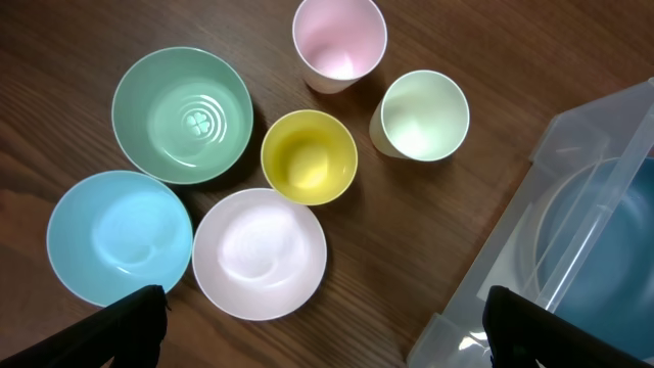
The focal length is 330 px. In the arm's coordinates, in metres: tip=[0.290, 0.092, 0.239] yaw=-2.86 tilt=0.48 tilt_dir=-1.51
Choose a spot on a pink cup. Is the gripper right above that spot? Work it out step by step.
Pink cup: at (339, 26)
Spot straight below the gripper: (299, 220)
Gap right in the picture ≈ 0.037 m
Gap up in the picture ≈ 0.188 m
Picture right, in the arm's axes = (cos(yaw), sin(yaw)) = (cos(-2.86), sin(-2.86)) = (-0.961, -0.278)
Picture up, in the arm's axes = (-sin(yaw), cos(yaw)) = (0.278, -0.961)
Move = gap right × picture right + gap up × picture up = 0.037 × (-0.961, -0.278) + 0.188 × (0.278, -0.961) = (0.017, -0.191) m
New position = tip + move = (0.290, 0.092) + (0.017, -0.191) = (0.307, -0.099) m
Length of the move = √(0.017² + (-0.191)²) = 0.192 m
Lined up (within 0.02 m)? 0.192 ≥ 0.02, so no
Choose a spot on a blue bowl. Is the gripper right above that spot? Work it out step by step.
Blue bowl: at (119, 226)
Spot straight below the gripper: (299, 220)
Gap right in the picture ≈ -0.178 m
Gap up in the picture ≈ -0.006 m
Picture right, in the arm's axes = (cos(yaw), sin(yaw)) = (cos(-2.86), sin(-2.86)) = (-0.961, -0.278)
Picture up, in the arm's axes = (-sin(yaw), cos(yaw)) = (0.278, -0.961)
Move = gap right × picture right + gap up × picture up = -0.178 × (-0.961, -0.278) + (-0.006) × (0.278, -0.961) = (0.169, 0.055) m
New position = tip + move = (0.290, 0.092) + (0.169, 0.055) = (0.459, 0.147) m
Length of the move = √(0.169² + 0.055²) = 0.178 m
Lined up (within 0.02 m)? 0.178 ≥ 0.02, so no
